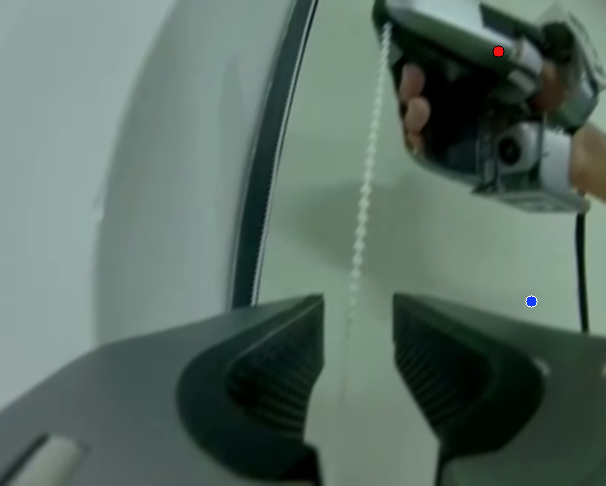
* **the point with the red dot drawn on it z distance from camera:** 0.08 m
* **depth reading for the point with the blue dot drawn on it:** 0.31 m
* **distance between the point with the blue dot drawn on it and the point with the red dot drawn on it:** 0.42 m
